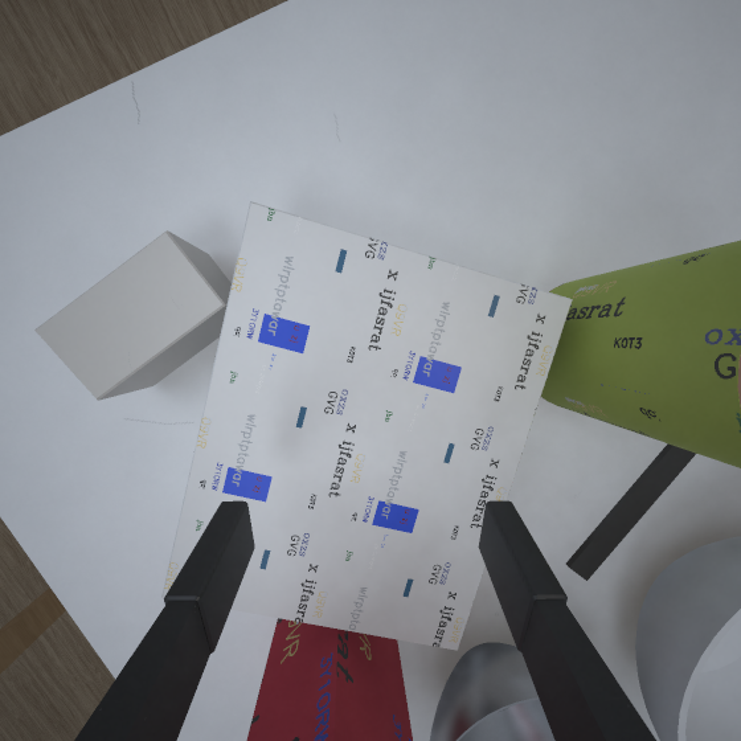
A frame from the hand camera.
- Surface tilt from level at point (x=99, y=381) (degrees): 0 degrees
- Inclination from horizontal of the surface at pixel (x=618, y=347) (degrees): 90 degrees
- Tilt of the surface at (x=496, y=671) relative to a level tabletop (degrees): 67 degrees
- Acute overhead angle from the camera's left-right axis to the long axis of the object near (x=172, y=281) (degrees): 36 degrees
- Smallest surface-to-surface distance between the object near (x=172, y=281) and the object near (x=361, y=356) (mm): 4 millimetres
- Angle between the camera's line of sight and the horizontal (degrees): 82 degrees
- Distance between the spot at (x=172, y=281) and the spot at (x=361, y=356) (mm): 84 millimetres
